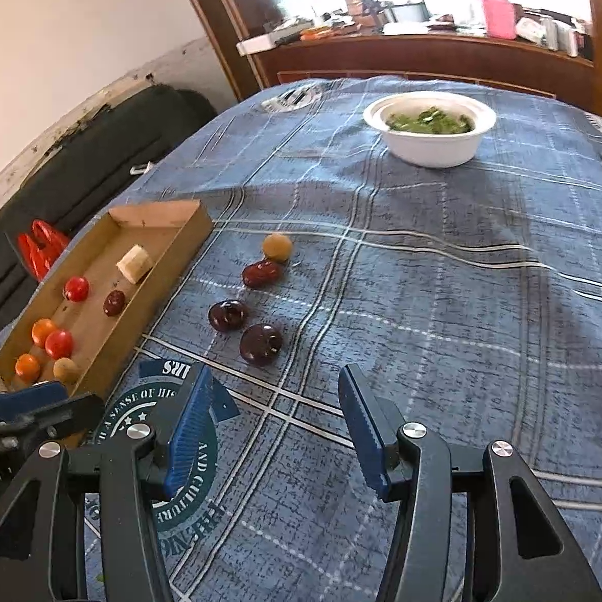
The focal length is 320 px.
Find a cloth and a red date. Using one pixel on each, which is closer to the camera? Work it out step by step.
Cloth: pixel (498, 294), depth ~ 18.0 cm
Red date: pixel (262, 273), depth ~ 25.4 cm
Compare the depths: 18.0 < 25.4
Answer: cloth
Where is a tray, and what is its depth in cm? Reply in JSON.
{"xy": [106, 243], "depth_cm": 42.1}
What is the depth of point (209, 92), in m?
1.384
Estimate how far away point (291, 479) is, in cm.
15.7
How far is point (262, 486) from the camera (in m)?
0.159
